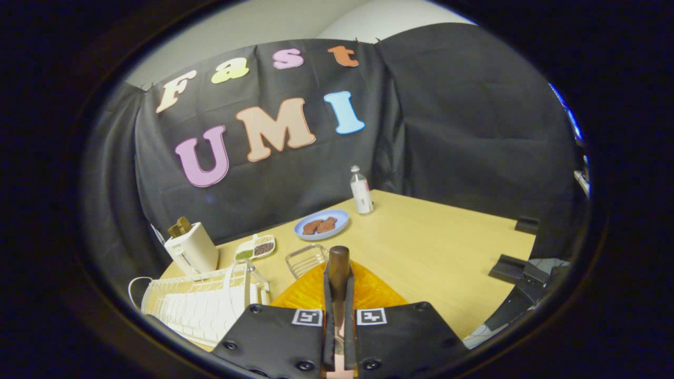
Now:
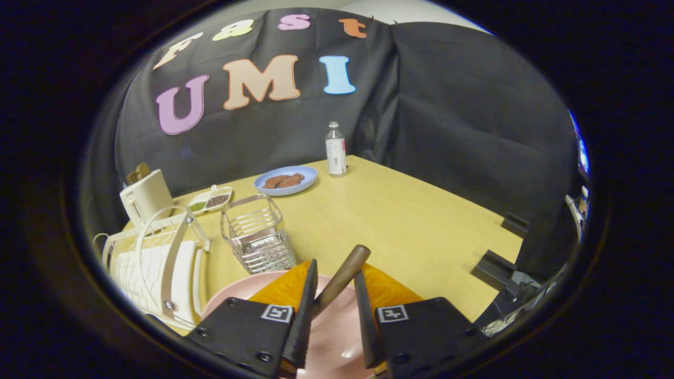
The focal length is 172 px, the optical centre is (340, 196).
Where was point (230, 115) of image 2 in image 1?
[255, 166]
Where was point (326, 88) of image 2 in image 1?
[338, 129]
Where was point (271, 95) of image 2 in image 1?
[290, 142]
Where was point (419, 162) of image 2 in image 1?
[437, 183]
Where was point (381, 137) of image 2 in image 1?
[397, 166]
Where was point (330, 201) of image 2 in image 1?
[366, 237]
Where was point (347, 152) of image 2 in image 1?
[370, 189]
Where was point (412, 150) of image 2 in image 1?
[428, 173]
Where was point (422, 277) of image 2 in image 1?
[448, 287]
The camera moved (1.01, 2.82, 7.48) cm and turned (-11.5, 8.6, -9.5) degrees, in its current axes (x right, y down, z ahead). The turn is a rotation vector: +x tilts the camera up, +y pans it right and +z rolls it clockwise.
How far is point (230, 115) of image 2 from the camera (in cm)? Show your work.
Same point in image 1: (255, 166)
Lens distortion: too large to triangulate
Depth by eye ≈ 57.1 cm
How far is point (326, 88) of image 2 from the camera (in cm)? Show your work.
Same point in image 1: (338, 129)
Lens distortion: too large to triangulate
Depth by eye ≈ 71.8 cm
